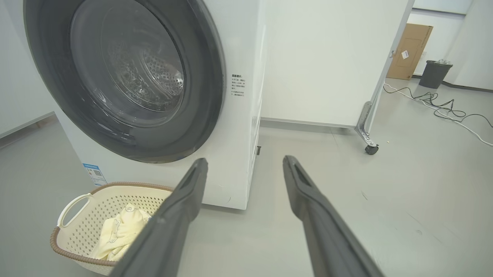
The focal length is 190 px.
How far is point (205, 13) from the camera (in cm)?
33.8
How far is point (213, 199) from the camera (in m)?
0.64
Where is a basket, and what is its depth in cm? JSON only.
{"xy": [74, 239], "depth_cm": 47.7}
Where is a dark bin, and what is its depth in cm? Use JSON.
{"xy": [435, 69], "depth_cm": 218.2}
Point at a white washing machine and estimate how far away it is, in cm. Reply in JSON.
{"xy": [149, 64], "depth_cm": 46.6}
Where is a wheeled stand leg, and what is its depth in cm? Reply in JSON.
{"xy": [372, 148], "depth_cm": 98.1}
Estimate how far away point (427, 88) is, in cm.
221.5
